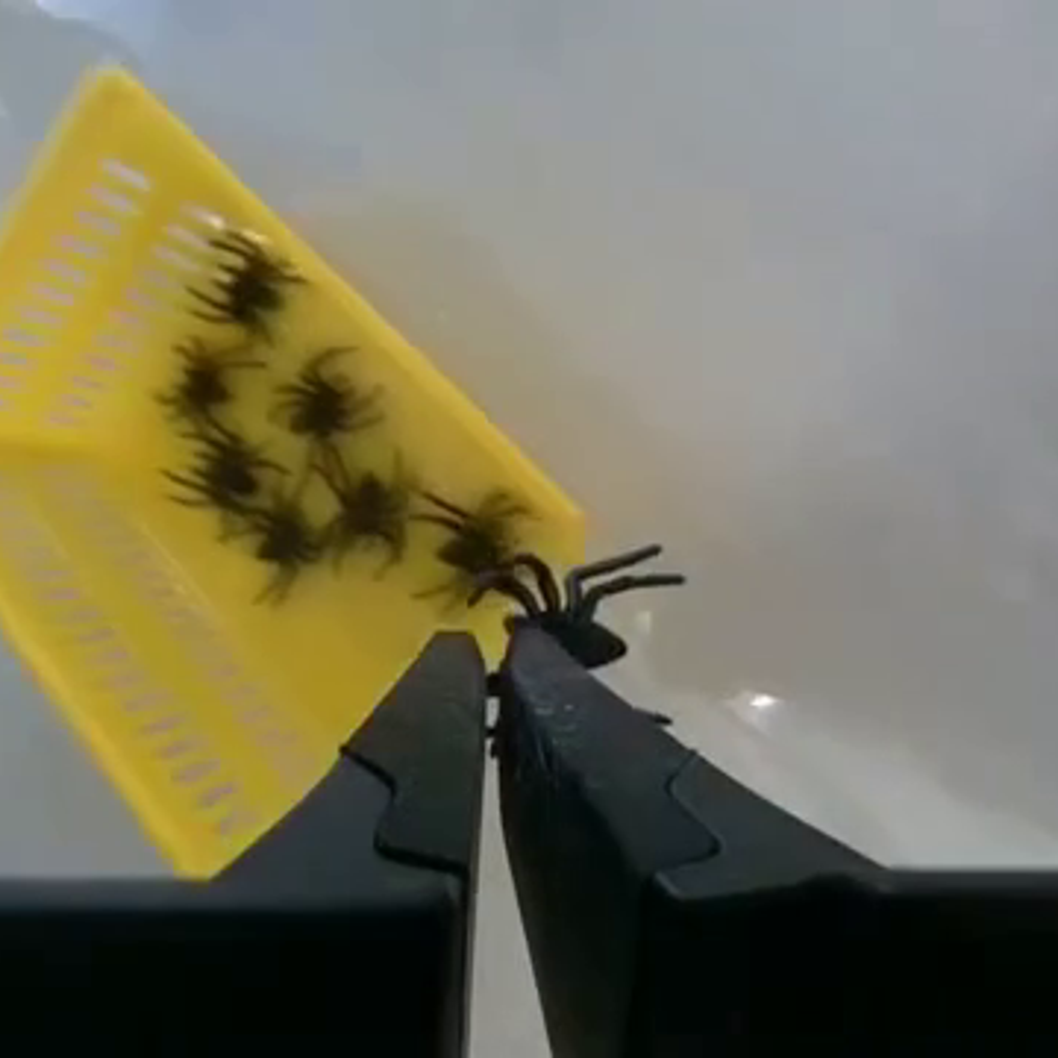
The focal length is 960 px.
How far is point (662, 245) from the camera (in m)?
0.21
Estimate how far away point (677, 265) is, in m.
0.21
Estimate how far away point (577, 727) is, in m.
0.08
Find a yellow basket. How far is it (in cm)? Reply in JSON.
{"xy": [216, 686], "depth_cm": 23.8}
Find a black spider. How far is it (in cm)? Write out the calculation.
Location: (324, 407)
Edge pixels: (289, 429), (353, 383)
Size in the image = √((353 - 289)² + (429 - 383)²) = 79 px
True size ≈ 2.1 cm
Depth = focal length · true size / size in the image = 960 · 2.1 / 79 = 25.5 cm
